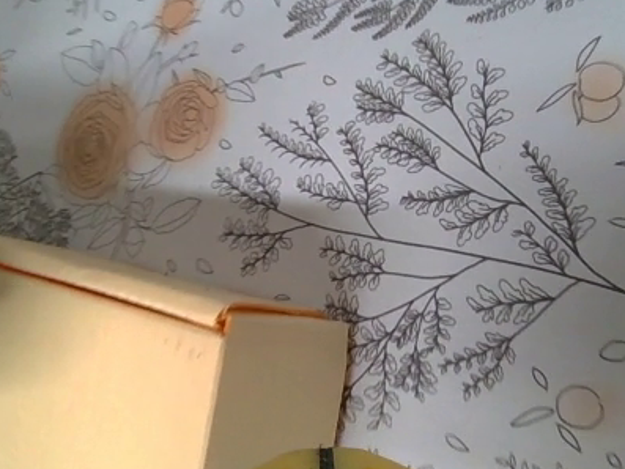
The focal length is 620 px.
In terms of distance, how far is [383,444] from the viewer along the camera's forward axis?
146mm

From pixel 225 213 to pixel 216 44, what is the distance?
5.4cm

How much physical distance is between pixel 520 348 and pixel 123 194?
0.135 metres

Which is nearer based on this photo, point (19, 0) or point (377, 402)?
point (377, 402)

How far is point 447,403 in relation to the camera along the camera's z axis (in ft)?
0.458

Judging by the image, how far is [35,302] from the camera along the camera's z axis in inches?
6.03

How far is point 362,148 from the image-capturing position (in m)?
0.161

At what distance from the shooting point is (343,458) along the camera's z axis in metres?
0.085

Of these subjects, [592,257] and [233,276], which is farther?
[233,276]

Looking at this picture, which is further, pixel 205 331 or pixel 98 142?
pixel 98 142

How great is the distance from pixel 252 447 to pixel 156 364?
0.088 ft

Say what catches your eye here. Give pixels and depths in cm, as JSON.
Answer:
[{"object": "box", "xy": [77, 420], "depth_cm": 13.9}]

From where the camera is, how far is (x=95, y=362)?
0.139 meters

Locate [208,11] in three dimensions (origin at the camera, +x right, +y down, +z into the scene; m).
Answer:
(-0.033, -0.071, 0.197)

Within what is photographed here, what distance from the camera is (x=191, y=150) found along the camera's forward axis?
192mm

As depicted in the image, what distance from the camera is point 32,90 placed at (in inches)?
9.44

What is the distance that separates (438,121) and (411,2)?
0.034m

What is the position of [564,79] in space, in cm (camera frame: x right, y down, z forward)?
(5.6, -3.5, 13.7)
